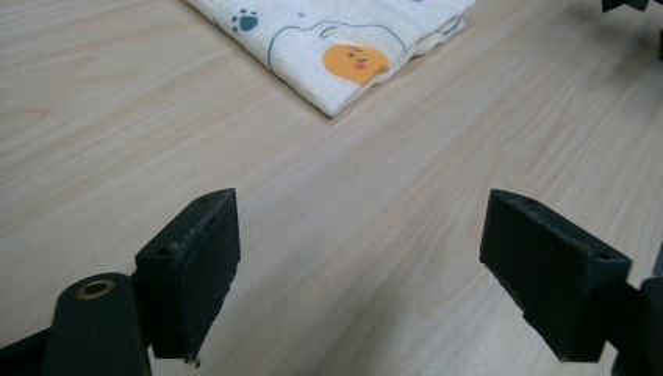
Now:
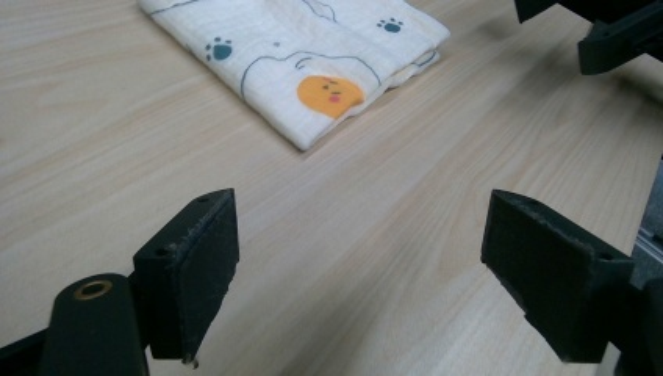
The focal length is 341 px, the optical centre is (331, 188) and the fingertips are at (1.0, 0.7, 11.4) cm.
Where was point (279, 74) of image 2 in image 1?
[305, 44]
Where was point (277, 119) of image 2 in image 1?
[304, 87]
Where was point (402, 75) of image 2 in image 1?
[427, 44]
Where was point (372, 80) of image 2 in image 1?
[398, 48]
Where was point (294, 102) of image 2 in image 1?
[320, 70]
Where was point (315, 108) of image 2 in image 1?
[341, 76]
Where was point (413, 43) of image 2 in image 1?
[438, 10]
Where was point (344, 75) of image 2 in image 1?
[369, 44]
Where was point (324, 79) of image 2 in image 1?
[349, 47]
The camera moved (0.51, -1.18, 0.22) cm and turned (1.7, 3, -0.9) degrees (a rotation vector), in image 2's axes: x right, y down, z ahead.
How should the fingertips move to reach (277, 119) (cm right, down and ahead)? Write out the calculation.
Match in image 1: (304, 87)
Lens distortion: small
Without the rotation = (304, 87) rotated by (-1.7, -3, 0.9) degrees = (288, 97)
Disparity in y = 97 - 119 = -22 px
Pixels from centre = 97 - 188 = -91 px
Depth = (focal length * move down - pixels from centre * move ahead) / disparity = (341 * (-1.18) - (-91) * 0.22) / (-22) = (-402.38 - (-20.02)) / (-22) = -382.36 / (-22) = 17.4 cm
Right of the camera = (x - centre x) * depth / focal length = (277 - 331) * 17.4 / 341 = -2.8 cm
Down from the camera = (y - centre y) * depth / focal length = (119 - 188) * 17.4 / 341 = -3.5 cm
From the fingertips = (right, down, depth) - fingertips = (-2.8, -3.5, 17.4) - (1.0, 0.7, 11.4) = (-3.8, -4.2, 6.0) cm
Between the fingers? no
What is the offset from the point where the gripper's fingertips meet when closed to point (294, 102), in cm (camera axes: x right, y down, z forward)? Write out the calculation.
Match in image 1: (320, 70)
Lens distortion: small
Without the rotation = (320, 70) rotated by (-1.7, -3, 0.9) degrees = (304, 81)
Disparity in y = 81 - 102 = -21 px
Pixels from centre = 81 - 188 = -107 px
Depth = (focal length * move down - pixels from centre * move ahead) / disparity = (341 * (-1.18) - (-107) * 0.22) / (-21) = (-402.38 - (-23.54)) / (-21) = -378.84 / (-21) = 18.0 cm
Right of the camera = (x - centre x) * depth / focal length = (294 - 331) * 18.0 / 341 = -2.0 cm
Down from the camera = (y - centre y) * depth / focal length = (102 - 188) * 18.0 / 341 = -4.5 cm
From the fingertips = (right, down, depth) - fingertips = (-2.0, -4.5, 18.0) - (1.0, 0.7, 11.4) = (-3.0, -5.2, 6.6) cm
Between the fingers? no
